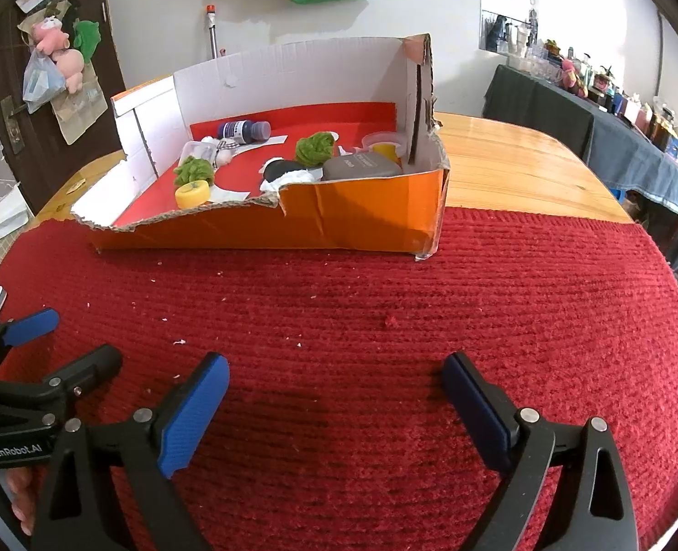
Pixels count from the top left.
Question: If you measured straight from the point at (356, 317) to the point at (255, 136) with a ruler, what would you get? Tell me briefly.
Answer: About 9.3 inches.

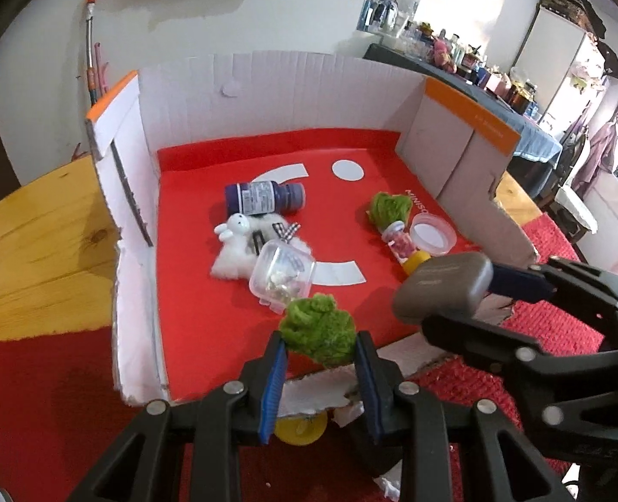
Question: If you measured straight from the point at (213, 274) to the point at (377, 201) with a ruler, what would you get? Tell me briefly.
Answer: About 5.2 inches.

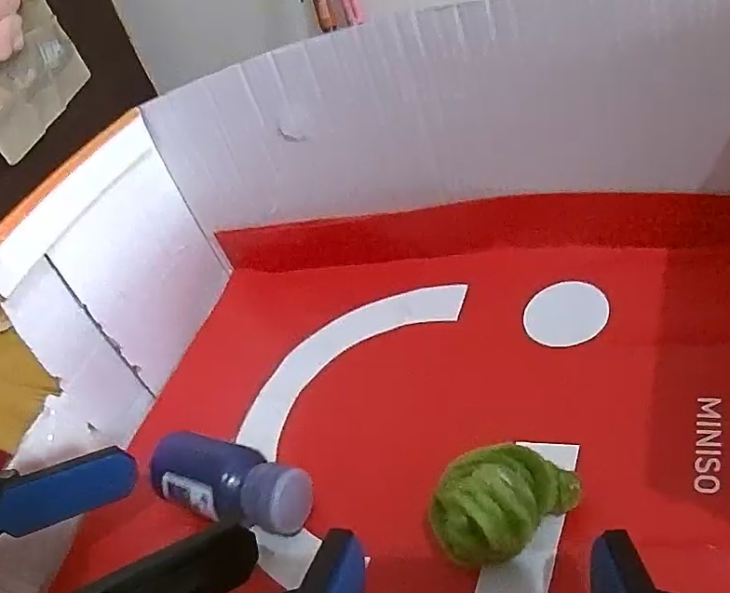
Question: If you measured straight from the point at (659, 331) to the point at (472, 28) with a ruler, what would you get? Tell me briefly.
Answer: About 4.9 inches.

